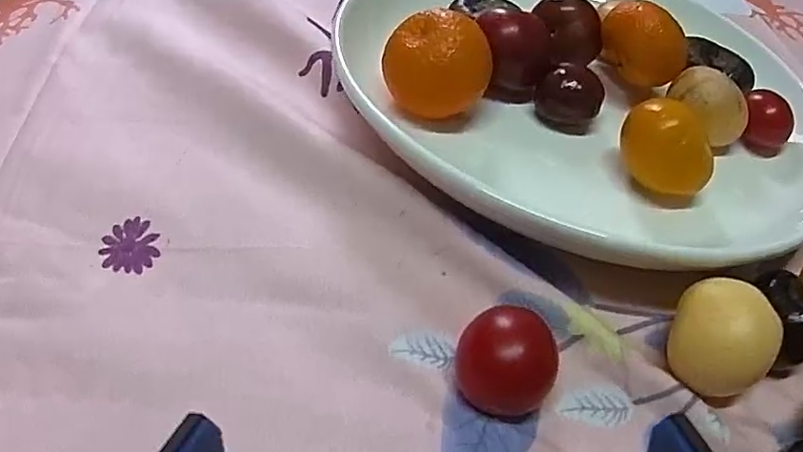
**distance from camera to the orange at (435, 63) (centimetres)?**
22.4

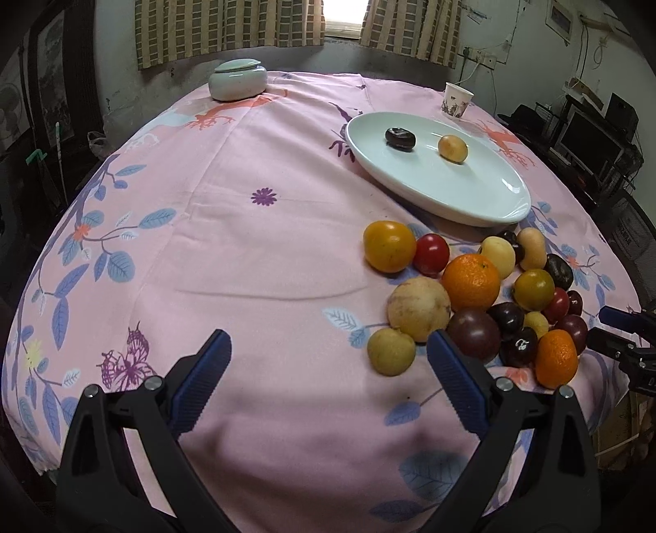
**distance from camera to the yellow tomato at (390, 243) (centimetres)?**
16.9

